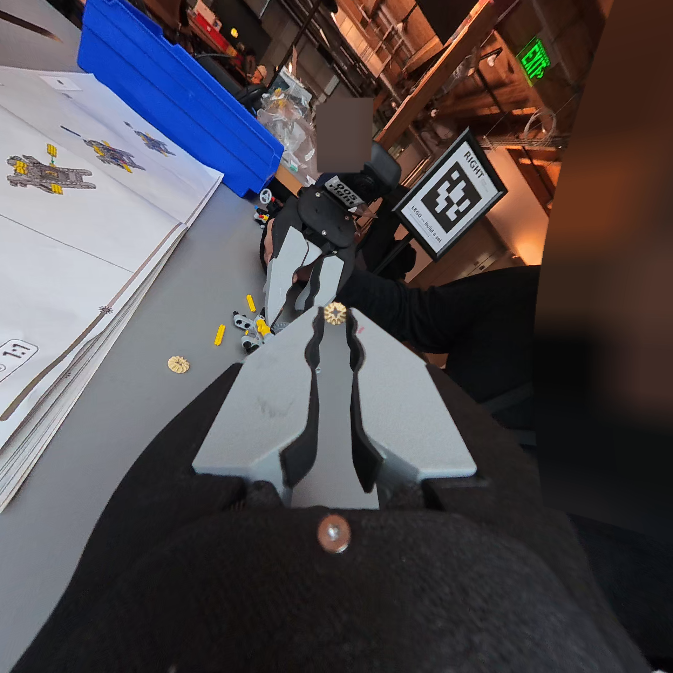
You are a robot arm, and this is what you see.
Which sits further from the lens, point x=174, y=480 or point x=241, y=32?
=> point x=241, y=32
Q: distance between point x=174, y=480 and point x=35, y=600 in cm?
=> 8.6 centimetres
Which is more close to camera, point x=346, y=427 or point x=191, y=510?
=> point x=191, y=510
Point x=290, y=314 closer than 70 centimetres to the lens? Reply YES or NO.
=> YES
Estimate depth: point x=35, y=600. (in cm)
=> 9.1 centimetres
